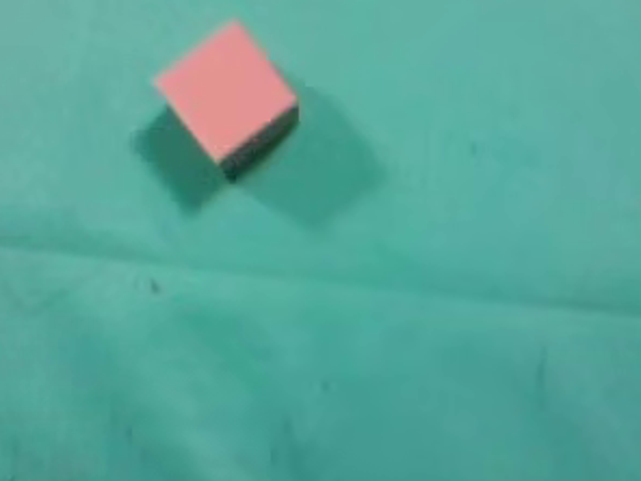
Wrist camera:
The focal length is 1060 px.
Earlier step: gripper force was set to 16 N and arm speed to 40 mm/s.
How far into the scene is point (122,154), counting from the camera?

I'd estimate 33.8 centimetres.

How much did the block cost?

I can't tell the block's price from the photo.

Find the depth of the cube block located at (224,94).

Roughly 30.8 centimetres.

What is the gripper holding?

Nothing that can be seen.

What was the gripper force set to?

The gripper force was set to 16 N.

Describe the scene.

A small block with a pink top and dark sides sits on a teal surface, toward the upper left. It casts shadows on both sides. The surface has a crease running across it and a few dark specks.

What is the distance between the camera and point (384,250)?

It's about 33.0 centimetres away.

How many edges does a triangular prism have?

A triangular prism has nine edges.

